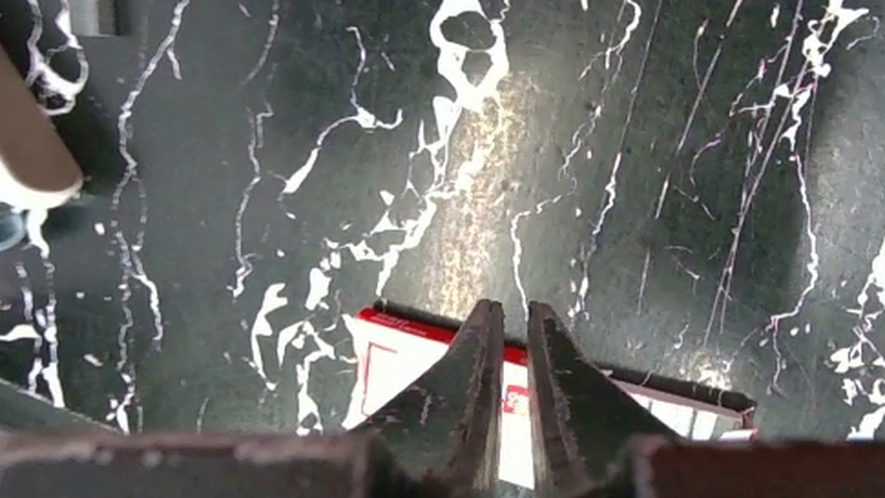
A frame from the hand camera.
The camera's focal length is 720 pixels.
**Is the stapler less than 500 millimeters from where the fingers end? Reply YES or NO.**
YES

